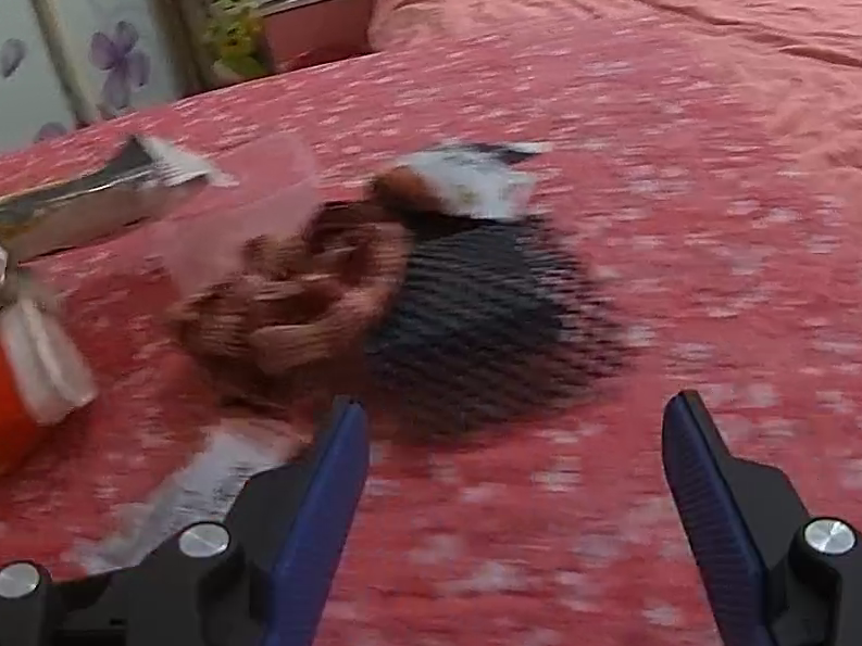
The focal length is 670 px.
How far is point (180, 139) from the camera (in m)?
0.450
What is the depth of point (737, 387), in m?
0.215
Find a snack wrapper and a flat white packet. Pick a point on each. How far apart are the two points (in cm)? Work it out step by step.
Snack wrapper: pixel (469, 178), depth: about 28.8 cm
Flat white packet: pixel (208, 477), depth: about 18.3 cm
Gap in the image plane: about 12.6 cm
Depth gap = 28.8 - 18.3 = 10.5 cm
Distance = sqrt(gap in the image plane^2 + depth gap^2) = sqrt(12.6^2 + 10.5^2) = 16.4 cm
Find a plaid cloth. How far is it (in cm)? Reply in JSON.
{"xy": [295, 292], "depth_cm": 20.6}
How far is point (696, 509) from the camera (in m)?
0.094
